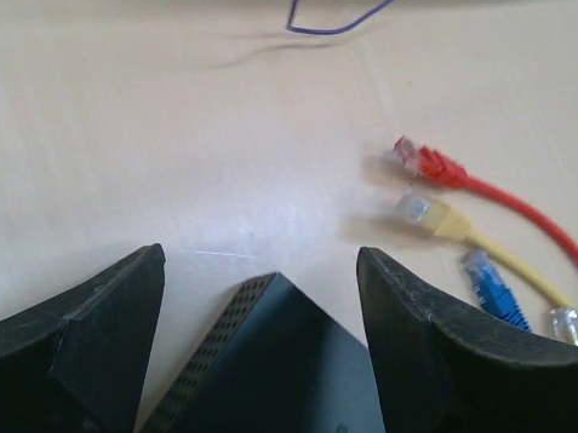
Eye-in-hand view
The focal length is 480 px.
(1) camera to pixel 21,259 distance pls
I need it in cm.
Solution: Roughly 13.5 cm.
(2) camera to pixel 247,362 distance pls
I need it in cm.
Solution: Roughly 12.6 cm.
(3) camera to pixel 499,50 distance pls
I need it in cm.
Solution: Roughly 27.2 cm.
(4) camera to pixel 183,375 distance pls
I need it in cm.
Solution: Roughly 13.8 cm.
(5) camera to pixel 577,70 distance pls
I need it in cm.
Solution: Roughly 30.8 cm.
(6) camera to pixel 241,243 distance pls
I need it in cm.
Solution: Roughly 16.9 cm.
